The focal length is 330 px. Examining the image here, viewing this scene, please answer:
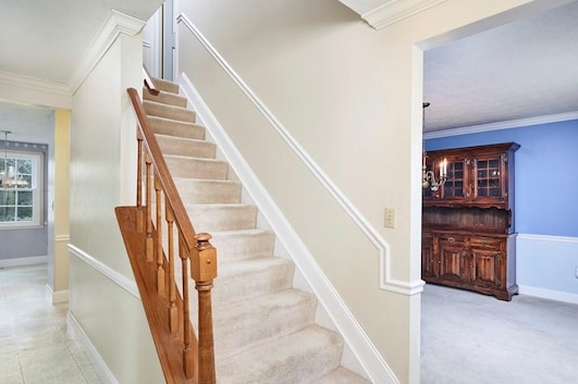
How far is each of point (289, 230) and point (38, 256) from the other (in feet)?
22.3

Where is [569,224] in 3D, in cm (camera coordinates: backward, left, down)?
(-414, -366, 43)

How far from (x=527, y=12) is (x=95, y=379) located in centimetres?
345

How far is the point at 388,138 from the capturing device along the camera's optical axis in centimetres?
187

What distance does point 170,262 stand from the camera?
1485mm

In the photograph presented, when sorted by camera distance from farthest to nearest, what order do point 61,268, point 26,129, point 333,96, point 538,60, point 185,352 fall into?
point 26,129, point 61,268, point 538,60, point 333,96, point 185,352

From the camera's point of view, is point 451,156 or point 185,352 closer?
point 185,352

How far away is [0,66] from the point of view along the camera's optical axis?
2.74 meters

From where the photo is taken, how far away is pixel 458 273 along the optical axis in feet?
15.3

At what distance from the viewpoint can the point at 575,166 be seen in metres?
4.07

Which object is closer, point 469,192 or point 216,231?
point 216,231

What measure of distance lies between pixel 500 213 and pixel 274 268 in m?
3.87

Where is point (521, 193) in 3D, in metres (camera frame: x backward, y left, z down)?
(-4.52, -3.29, 0.02)

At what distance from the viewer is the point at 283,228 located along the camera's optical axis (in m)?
2.57

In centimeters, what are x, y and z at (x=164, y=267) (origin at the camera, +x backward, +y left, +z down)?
(-171, 63, 38)

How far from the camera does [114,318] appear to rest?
2.18m

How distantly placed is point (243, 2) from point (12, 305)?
4.47m

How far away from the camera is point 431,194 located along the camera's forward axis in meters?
5.21

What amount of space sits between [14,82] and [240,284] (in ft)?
8.80

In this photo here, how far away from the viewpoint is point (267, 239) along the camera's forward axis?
2596mm

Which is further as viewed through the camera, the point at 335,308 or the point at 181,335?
the point at 335,308

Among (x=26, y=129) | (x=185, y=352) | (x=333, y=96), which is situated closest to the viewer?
(x=185, y=352)

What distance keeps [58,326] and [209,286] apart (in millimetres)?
3270
